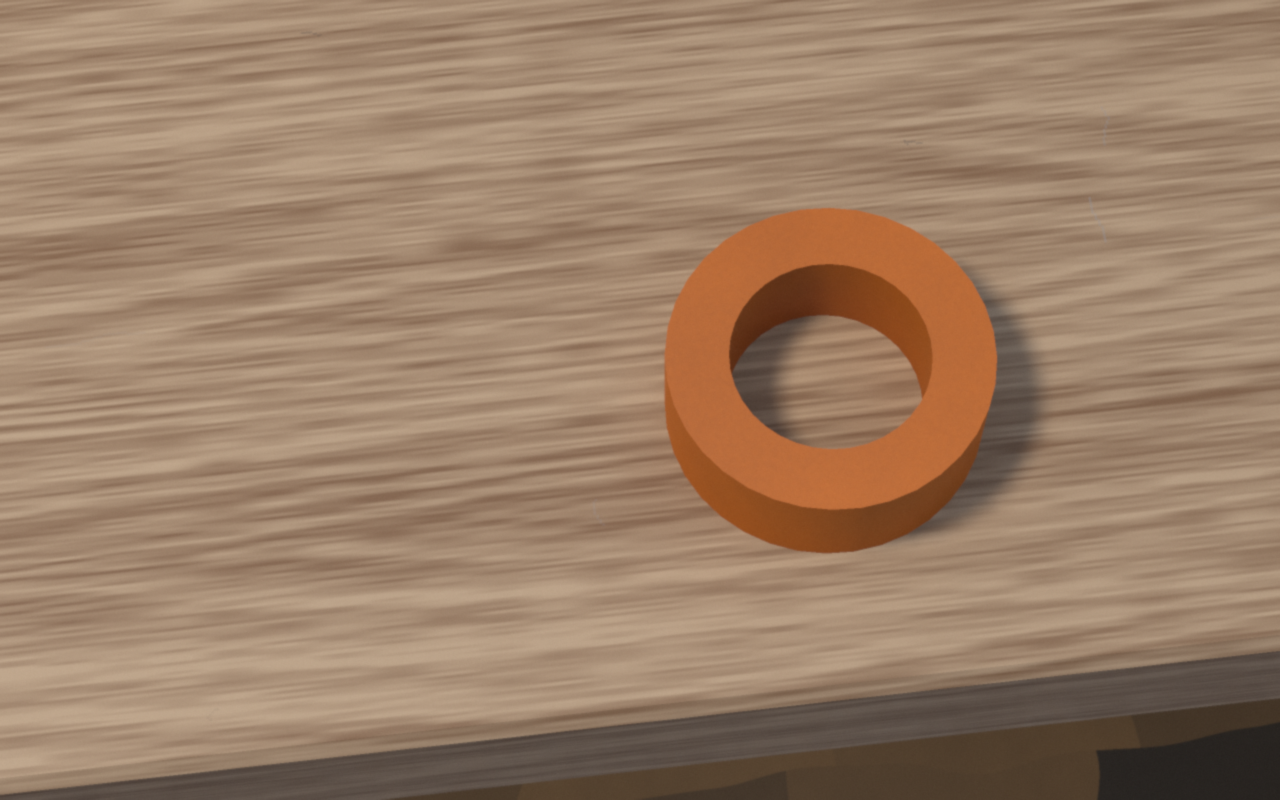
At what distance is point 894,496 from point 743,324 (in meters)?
0.040

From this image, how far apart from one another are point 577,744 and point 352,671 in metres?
0.038

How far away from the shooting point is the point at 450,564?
46.0 cm

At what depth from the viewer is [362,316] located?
1.567 feet

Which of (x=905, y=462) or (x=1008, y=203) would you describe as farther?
(x=1008, y=203)

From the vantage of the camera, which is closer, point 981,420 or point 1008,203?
point 981,420

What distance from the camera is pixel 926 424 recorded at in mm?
449

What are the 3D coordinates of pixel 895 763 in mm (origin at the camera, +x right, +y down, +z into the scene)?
(118, 168, 1336)

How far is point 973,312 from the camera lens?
0.456 m

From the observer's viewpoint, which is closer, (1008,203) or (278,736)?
(278,736)

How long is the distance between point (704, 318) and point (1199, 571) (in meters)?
0.088

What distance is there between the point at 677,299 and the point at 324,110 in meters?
0.077

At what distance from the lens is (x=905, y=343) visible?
1.544 ft

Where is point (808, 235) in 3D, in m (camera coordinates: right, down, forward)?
(0.027, -0.026, 0.462)

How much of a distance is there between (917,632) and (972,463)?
0.030 metres

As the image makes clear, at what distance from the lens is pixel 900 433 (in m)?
0.448

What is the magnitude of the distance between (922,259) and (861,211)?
0.042 feet

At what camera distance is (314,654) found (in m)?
0.454

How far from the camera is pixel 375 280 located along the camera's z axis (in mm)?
480

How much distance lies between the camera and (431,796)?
1.331 meters

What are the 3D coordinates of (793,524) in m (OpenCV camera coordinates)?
(0.024, 0.019, 0.451)
